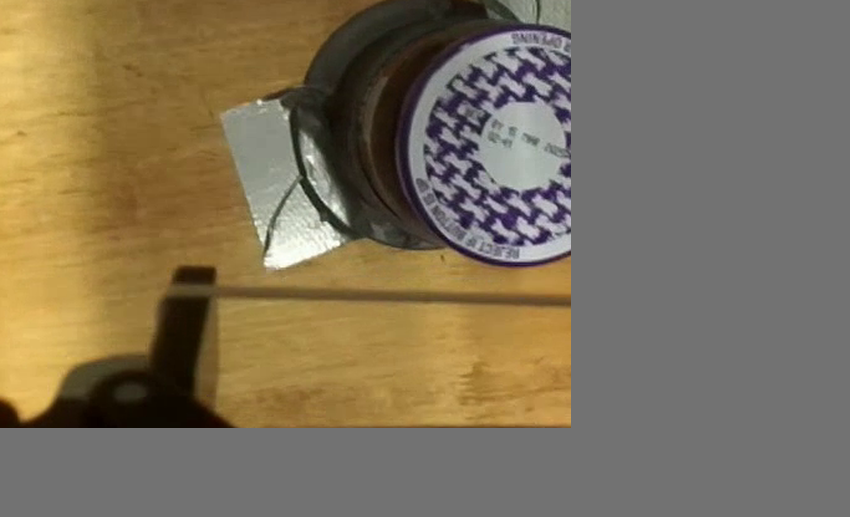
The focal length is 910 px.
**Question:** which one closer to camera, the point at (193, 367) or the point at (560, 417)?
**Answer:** The point at (193, 367).

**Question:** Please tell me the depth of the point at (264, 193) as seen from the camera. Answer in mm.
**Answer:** 377mm.

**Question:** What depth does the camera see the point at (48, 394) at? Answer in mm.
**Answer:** 387mm.

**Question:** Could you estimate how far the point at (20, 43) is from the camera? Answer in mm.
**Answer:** 365mm.

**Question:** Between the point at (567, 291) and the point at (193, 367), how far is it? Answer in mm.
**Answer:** 297mm.

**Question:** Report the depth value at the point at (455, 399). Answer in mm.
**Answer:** 397mm.

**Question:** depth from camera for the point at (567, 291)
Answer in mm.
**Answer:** 392mm.

